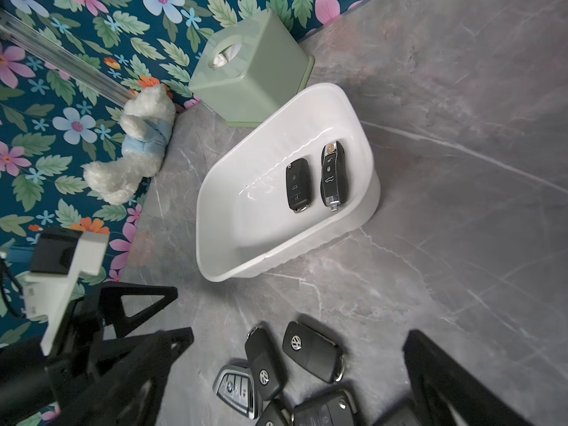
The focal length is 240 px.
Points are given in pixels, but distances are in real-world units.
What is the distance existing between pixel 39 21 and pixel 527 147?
879 mm

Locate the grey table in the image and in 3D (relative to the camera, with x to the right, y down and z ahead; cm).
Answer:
(483,185), at (16.9, -2.2, 20.5)

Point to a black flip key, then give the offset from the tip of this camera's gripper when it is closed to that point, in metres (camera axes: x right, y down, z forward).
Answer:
(297, 185), offset (0.019, -0.082, 0.205)

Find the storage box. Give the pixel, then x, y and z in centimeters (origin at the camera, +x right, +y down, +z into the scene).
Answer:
(246, 229), at (-5.5, 2.2, 35.8)

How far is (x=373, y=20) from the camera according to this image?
0.33 m

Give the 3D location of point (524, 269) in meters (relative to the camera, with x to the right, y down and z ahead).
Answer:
(0.174, 0.039, 0.177)

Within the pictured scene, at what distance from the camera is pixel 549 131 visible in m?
0.19

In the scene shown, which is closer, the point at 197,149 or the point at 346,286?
the point at 346,286

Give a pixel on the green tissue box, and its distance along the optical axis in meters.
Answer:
(254, 77), 0.320 meters

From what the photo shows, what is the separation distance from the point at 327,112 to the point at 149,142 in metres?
0.50

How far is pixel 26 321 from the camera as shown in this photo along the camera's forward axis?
53.6 cm

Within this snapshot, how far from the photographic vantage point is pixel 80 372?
18.3 centimetres

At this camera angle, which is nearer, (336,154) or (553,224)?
(553,224)

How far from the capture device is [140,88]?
0.67 metres

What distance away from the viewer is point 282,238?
312 millimetres

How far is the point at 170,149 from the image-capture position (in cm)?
63.9

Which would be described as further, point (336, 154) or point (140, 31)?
point (140, 31)

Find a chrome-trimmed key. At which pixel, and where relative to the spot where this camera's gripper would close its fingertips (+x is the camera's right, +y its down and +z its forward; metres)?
[333,173], offset (0.058, -0.092, 0.179)

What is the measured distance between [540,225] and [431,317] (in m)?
0.10

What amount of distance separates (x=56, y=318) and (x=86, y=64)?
70.7 cm

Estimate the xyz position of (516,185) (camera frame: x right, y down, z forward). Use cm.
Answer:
(18.4, -2.0, 19.2)

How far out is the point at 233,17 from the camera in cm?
43.8
